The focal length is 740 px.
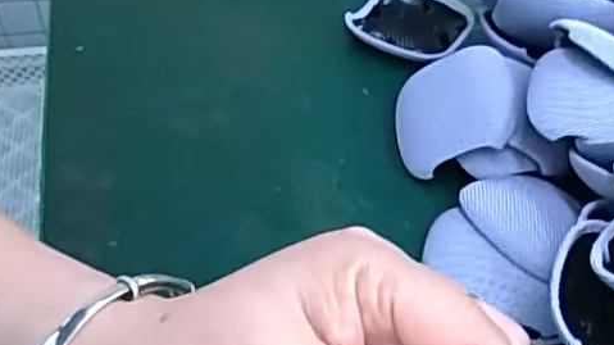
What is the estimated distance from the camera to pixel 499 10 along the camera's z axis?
475 millimetres

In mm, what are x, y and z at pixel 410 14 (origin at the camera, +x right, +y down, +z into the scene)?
(77, -117, 543)

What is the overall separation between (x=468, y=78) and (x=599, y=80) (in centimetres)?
7.8

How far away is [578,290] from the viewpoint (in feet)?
1.077

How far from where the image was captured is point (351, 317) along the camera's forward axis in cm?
20.0

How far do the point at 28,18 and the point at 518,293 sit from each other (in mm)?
966

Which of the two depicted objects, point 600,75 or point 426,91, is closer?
point 600,75

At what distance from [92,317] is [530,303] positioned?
8.71 inches

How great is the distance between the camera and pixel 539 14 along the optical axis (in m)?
0.463

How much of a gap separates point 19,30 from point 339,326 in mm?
1069

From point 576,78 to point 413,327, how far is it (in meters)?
0.265

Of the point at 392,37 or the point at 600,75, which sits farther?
the point at 392,37

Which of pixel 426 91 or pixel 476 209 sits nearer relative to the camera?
pixel 476 209

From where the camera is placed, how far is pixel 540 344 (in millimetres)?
356

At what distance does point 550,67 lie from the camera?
41.8cm

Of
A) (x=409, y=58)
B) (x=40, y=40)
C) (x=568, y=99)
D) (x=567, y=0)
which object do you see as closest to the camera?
(x=568, y=99)

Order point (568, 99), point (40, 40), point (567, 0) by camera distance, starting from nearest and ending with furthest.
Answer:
1. point (568, 99)
2. point (567, 0)
3. point (40, 40)

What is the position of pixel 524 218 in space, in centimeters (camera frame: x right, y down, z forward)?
(11.6, 2.4, 38.9)

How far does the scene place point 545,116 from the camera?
0.394 meters

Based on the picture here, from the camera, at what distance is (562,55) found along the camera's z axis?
1.392ft

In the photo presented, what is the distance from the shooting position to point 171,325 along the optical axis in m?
0.209

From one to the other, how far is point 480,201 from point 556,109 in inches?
2.53

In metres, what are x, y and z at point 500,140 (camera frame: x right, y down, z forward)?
(0.110, -0.018, 0.415)
